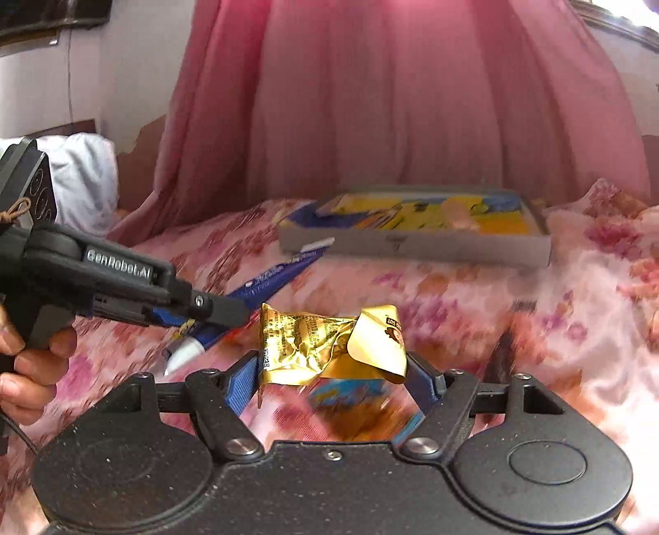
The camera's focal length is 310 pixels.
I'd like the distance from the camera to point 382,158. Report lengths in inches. About 25.5 inches
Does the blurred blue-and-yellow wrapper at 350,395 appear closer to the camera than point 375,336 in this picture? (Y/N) N
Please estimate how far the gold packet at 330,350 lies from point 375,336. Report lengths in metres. About 0.020 metres
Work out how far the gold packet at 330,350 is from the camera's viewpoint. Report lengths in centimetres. About 12.7 centimetres
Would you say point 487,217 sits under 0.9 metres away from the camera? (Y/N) Y
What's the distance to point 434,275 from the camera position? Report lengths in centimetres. About 31.8 centimetres
